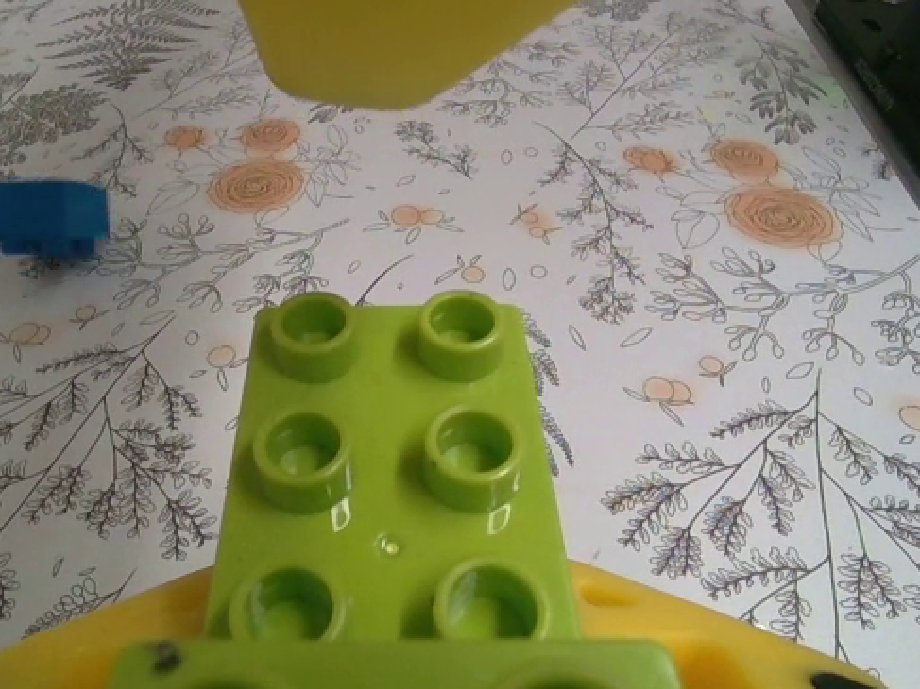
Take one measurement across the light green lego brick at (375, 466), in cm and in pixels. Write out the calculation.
True span ≈ 3.0 cm
Edges: (233, 468), (547, 464)
Span in the image = √((547 − 233)² + (468 − 464)²) = 314 px
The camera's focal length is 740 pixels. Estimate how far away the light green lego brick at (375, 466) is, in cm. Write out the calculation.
Distance = focal length × true span / span in the image = 740 × 3.0 / 314 = 7.1 cm
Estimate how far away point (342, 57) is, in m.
0.059
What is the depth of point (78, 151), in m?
0.327
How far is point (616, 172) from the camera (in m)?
0.298
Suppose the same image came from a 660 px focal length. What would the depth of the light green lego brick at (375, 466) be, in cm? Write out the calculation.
Distance = focal length × true span / span in the image = 660 × 3.0 / 314 = 6.3 cm
